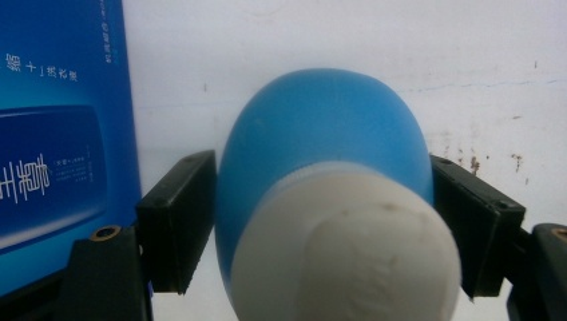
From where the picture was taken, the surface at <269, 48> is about 21.5 cm away.
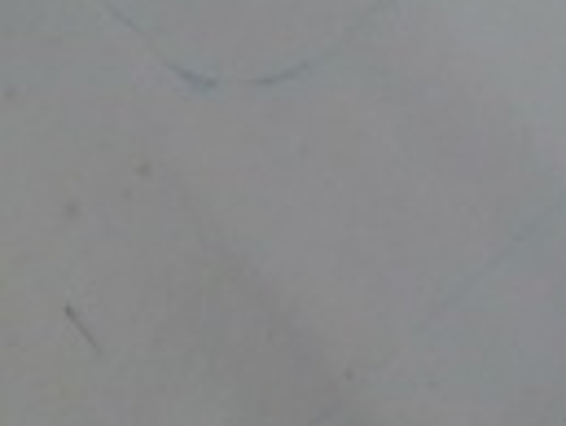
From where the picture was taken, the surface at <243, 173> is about 25.6 cm away.
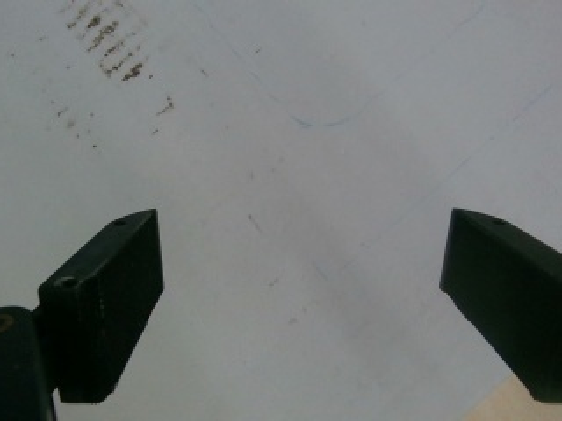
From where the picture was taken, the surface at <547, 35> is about 26.3 cm away.
